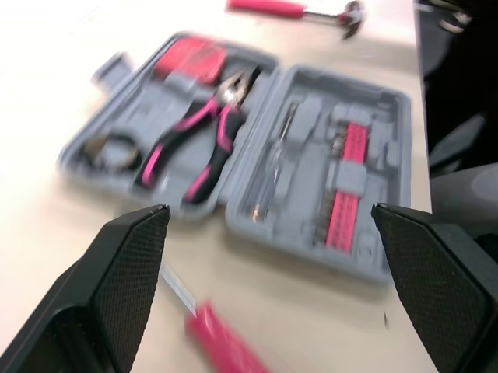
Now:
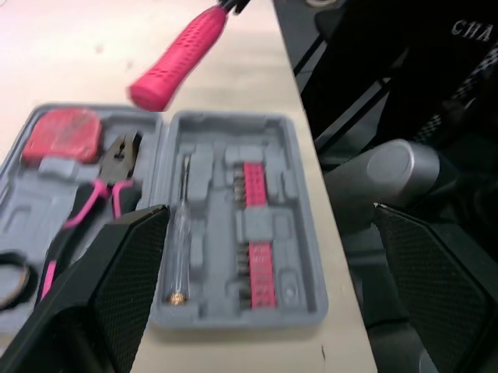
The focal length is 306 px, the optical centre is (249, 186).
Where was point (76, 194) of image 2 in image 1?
[190, 107]
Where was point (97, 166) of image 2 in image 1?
[212, 90]
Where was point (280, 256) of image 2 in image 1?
[365, 214]
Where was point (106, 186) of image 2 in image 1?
[217, 107]
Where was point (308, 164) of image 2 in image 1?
[415, 145]
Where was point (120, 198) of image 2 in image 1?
[226, 120]
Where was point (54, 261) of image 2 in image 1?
[157, 152]
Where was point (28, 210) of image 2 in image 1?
[148, 107]
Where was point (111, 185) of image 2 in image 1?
[221, 107]
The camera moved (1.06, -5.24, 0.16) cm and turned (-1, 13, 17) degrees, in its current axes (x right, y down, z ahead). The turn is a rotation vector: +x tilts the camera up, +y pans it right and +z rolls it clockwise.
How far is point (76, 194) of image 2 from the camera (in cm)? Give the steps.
Match in image 1: (190, 107)
Lens distortion: small
Without the rotation = (190, 107) rotated by (1, -13, -17) degrees = (90, 128)
Disparity in y = 128 − 194 = -66 px
Pixels from centre = 128 − 186 = -58 px
Depth = (focal length × move down − pixels from centre × move ahead) ÷ disparity = (306 × (-5.24) − (-58) × 0.16) ÷ (-66) = (-1603.44 − (-9.28)) ÷ (-66) = -1594.16 ÷ (-66) = 24.2 cm
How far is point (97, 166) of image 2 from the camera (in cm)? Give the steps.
Match in image 1: (212, 90)
Lens distortion: small
Without the rotation = (212, 90) rotated by (1, -13, -17) degrees = (109, 104)
Disparity in y = 104 − 166 = -62 px
Pixels from centre = 104 − 186 = -82 px
Depth = (focal length × move down − pixels from centre × move ahead) ÷ disparity = (306 × (-5.24) − (-82) × 0.16) ÷ (-62) = (-1603.44 − (-13.12)) ÷ (-62) = -1590.32 ÷ (-62) = 25.7 cm
